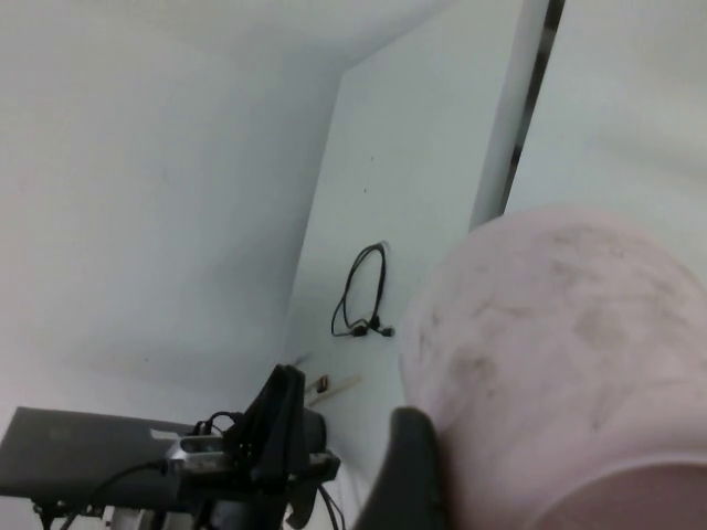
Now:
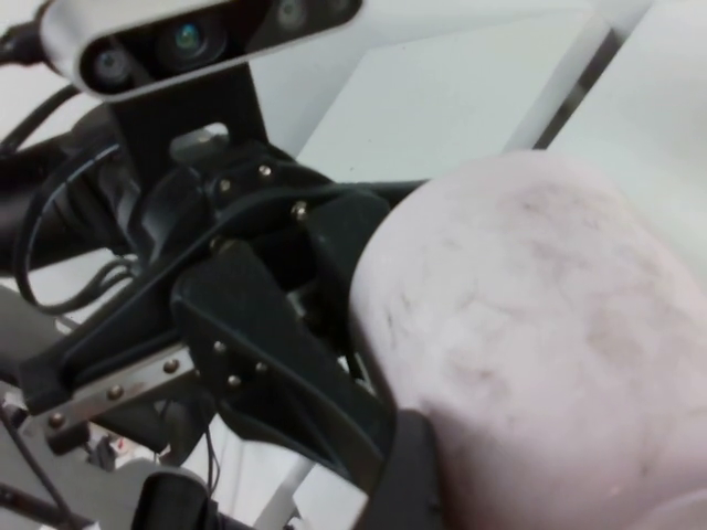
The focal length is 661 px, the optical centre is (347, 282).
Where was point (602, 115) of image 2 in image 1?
[573, 50]
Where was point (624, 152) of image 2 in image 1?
[606, 79]
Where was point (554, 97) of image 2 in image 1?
[523, 50]
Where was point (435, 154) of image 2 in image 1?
[434, 146]
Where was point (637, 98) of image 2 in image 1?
[600, 22]
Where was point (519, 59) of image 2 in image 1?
[478, 26]
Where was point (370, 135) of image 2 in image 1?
[370, 150]
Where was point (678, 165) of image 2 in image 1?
[661, 72]
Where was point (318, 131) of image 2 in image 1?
[324, 164]
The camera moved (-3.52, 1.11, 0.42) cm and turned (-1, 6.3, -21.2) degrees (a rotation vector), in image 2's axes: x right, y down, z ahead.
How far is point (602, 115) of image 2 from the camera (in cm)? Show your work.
In image 1: (573, 50)
Lens distortion: small
With the camera's turn undone = (573, 50) rotated by (1, -6.3, 21.2) degrees = (564, 128)
Disparity in x = 564 - 602 = -38 px
Pixels from centre = 564 - 347 = 217 px
Depth = (focal length * move right - pixels from centre * move ahead) / disparity = (661 * (-3.52) - 217 * 0.42) / (-38) = (-2326.72 - 91.14) / (-38) = -2417.86 / (-38) = 63.6 cm
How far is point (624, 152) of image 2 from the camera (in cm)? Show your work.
In image 1: (606, 79)
Lens distortion: small
With the camera's turn undone = (606, 79) rotated by (1, -6.3, 21.2) degrees = (583, 166)
Disparity in x = 583 - 624 = -41 px
Pixels from centre = 583 - 347 = 236 px
Depth = (focal length * move right - pixels from centre * move ahead) / disparity = (661 * (-3.52) - 236 * 0.42) / (-41) = (-2326.72 - 99.12) / (-41) = -2425.84 / (-41) = 59.2 cm
